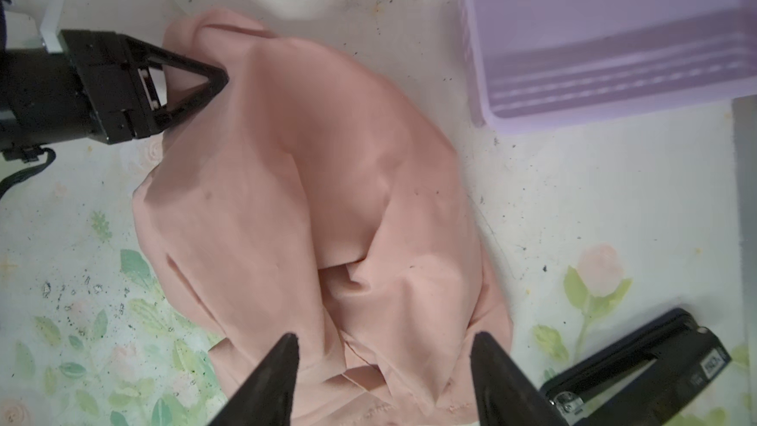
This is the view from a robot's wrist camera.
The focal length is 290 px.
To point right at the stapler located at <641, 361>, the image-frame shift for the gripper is down.
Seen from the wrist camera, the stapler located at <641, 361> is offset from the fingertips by 24 cm right.
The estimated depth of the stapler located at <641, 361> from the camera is 26 cm.
